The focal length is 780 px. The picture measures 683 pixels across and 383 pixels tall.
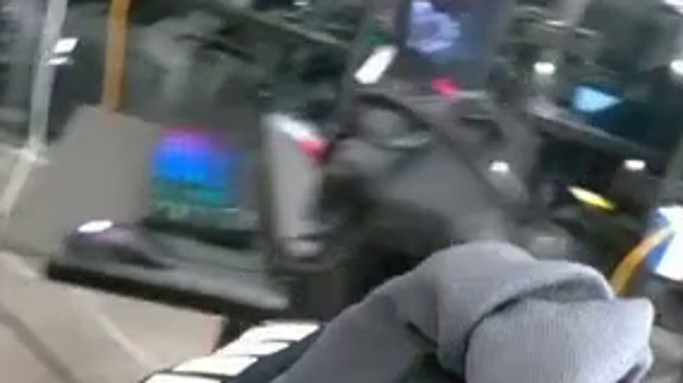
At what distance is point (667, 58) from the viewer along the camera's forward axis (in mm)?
3487

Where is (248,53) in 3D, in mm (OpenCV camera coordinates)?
(-405, -608, 3543)

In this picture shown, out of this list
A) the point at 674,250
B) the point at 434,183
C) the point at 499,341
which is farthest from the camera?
the point at 674,250

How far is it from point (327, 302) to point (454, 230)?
8.1 cm

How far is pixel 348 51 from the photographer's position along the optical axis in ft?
11.53

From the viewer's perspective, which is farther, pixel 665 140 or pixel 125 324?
pixel 665 140

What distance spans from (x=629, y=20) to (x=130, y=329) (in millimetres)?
2499

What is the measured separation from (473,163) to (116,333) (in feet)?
7.67

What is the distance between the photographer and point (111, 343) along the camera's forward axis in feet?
8.01

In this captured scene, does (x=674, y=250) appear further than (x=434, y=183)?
Yes

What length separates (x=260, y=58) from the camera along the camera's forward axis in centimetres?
354.6

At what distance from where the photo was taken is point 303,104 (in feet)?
11.75

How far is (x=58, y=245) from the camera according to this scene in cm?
96.4

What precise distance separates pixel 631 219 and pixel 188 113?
6.675 ft

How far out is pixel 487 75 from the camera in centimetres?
97.4

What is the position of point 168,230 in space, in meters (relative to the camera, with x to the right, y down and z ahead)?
(-0.234, 0.056, 1.086)

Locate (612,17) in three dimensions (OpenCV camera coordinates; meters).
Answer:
(1.228, -0.783, 3.457)

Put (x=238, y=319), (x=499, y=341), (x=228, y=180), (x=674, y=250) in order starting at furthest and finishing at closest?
1. (x=674, y=250)
2. (x=228, y=180)
3. (x=238, y=319)
4. (x=499, y=341)

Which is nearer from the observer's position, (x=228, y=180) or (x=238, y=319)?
(x=238, y=319)

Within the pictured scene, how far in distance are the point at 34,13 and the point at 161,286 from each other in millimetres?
2886

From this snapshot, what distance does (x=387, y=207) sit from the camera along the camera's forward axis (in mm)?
306

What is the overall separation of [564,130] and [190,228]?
9.279ft

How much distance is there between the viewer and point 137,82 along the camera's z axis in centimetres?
358.3
